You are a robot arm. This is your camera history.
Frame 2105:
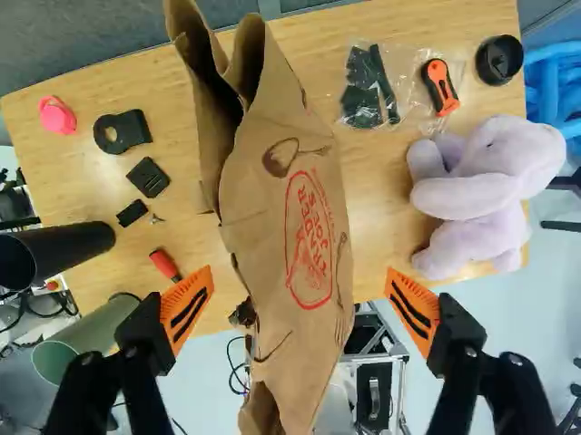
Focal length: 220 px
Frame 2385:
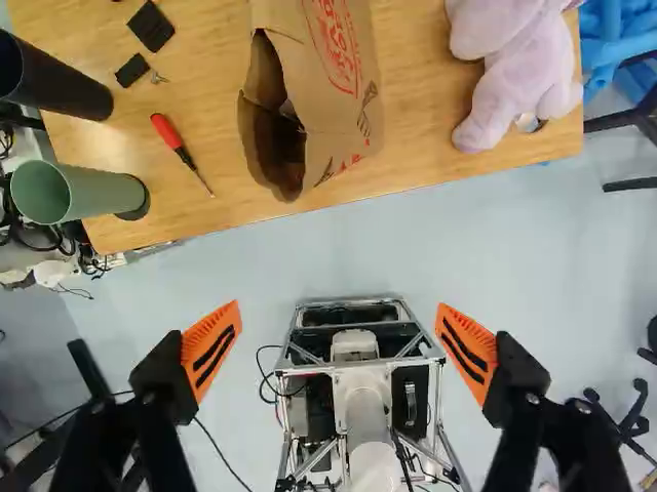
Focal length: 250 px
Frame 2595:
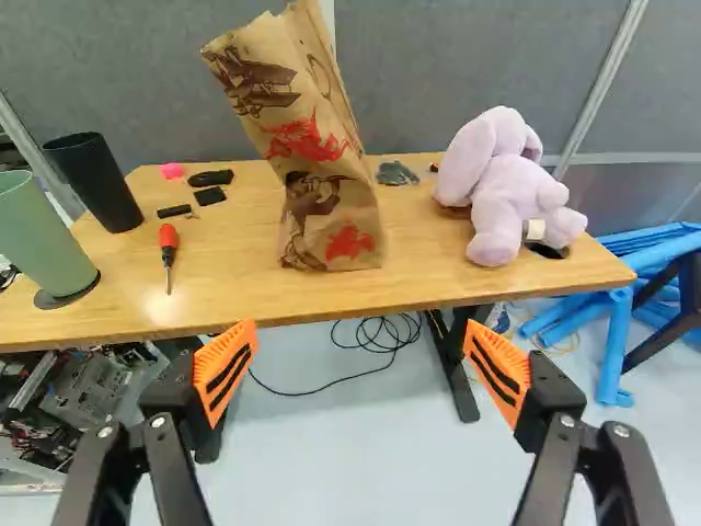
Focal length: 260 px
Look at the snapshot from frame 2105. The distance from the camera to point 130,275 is 481 millimeters.
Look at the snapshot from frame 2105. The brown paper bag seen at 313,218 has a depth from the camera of 325 millimeters.
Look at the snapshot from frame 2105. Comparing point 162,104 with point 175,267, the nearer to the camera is point 162,104.
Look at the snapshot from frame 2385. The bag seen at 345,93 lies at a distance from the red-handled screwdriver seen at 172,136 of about 350 millimeters.
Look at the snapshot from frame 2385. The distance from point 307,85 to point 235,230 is 1102 millimeters.
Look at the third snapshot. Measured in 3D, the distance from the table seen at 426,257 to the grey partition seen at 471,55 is 763 millimeters.
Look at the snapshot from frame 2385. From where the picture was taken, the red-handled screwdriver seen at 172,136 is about 447 millimeters away.
